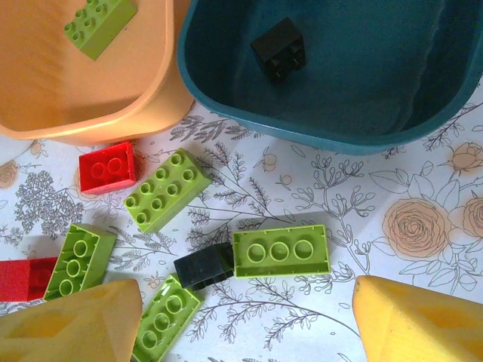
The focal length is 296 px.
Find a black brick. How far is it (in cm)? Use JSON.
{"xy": [205, 265], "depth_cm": 19.0}
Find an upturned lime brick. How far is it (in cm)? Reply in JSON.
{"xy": [281, 251], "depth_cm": 20.0}
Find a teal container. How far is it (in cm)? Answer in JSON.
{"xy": [378, 83], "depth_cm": 20.8}
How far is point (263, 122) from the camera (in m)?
0.158
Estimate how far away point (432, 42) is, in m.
0.201
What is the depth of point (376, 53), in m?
0.212
